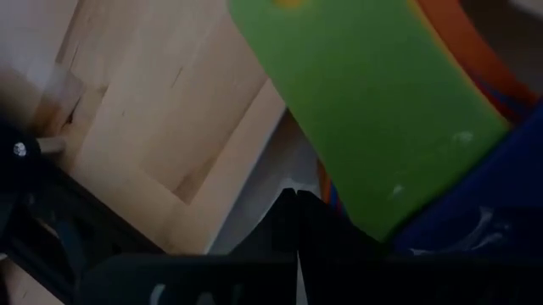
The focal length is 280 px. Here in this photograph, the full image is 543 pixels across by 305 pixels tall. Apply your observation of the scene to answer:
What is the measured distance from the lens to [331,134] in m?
0.076

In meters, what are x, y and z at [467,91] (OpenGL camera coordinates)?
(0.046, 0.015, -0.065)

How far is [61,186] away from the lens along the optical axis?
201mm

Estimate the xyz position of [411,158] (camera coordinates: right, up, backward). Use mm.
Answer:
(36, -1, -71)

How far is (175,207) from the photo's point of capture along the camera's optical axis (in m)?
0.195

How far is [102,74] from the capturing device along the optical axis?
0.621 ft

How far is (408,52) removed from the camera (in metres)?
0.066

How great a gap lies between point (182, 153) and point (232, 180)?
0.039 m

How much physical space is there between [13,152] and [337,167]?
0.224 m

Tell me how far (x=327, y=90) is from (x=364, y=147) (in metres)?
0.019

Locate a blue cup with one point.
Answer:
[475,229]

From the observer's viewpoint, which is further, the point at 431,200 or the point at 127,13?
the point at 127,13

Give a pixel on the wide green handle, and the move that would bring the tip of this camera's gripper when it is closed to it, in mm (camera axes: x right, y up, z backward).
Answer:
[365,110], offset (14, 31, 37)

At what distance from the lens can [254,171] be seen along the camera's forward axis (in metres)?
0.178

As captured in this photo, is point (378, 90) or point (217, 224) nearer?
point (378, 90)

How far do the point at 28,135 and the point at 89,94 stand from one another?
1.95 inches

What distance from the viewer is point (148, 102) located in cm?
18.5

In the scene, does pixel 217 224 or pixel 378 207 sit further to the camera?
pixel 217 224

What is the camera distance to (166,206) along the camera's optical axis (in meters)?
0.196
